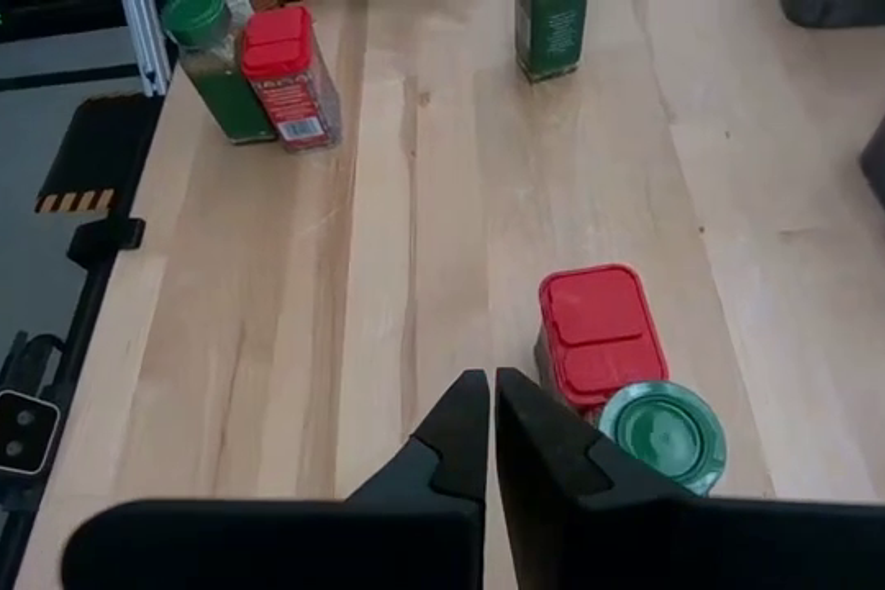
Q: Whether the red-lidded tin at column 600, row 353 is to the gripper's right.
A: yep
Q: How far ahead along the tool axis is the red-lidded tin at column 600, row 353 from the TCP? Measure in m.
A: 0.114 metres
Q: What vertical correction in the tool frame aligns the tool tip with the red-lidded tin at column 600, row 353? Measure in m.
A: 0.049 metres down
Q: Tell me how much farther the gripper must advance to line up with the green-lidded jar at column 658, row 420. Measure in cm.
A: 7.0 centimetres
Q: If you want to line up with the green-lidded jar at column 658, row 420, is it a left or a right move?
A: right
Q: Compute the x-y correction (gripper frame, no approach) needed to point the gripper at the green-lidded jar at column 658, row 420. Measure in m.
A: 0.070 metres to the right, then 0.054 metres down
